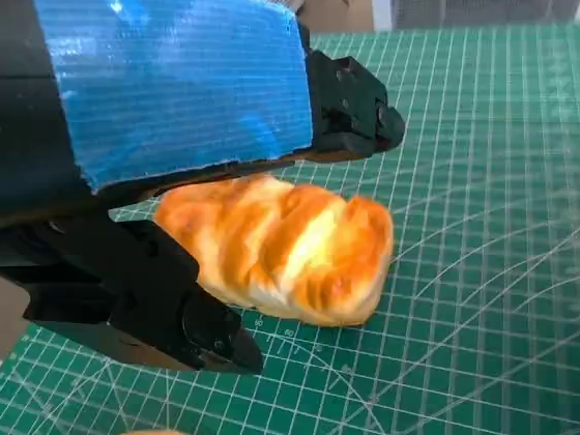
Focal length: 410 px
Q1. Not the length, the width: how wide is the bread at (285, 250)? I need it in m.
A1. 0.056 meters

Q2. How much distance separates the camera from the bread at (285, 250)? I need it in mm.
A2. 155 millimeters

